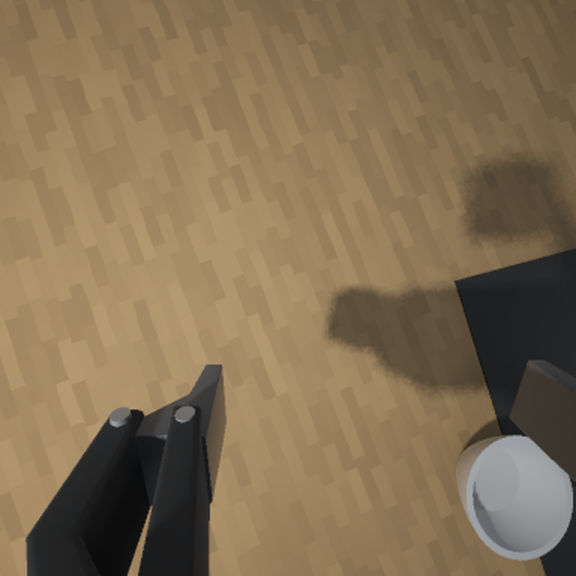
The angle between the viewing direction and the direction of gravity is 11 deg.
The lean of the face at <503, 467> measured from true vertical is 90 deg.
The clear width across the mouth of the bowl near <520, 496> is 7 centimetres.
